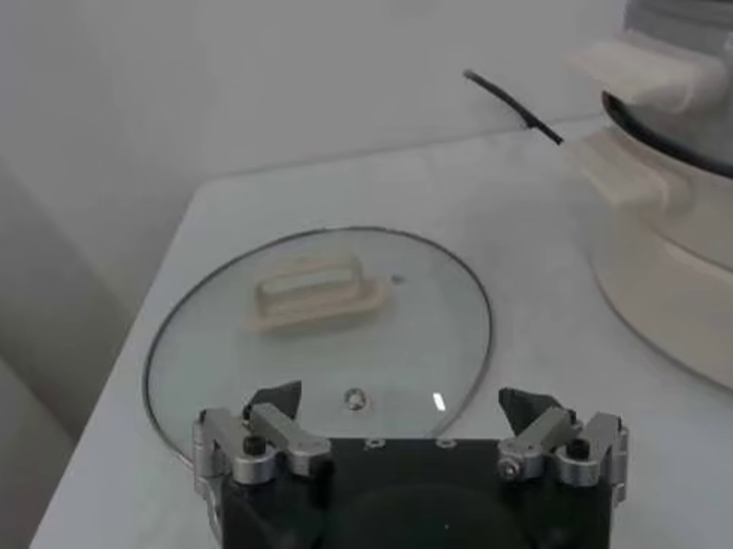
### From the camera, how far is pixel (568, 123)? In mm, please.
656

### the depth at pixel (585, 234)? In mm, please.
453

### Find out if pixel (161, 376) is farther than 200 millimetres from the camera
yes

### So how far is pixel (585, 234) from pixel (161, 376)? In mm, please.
388

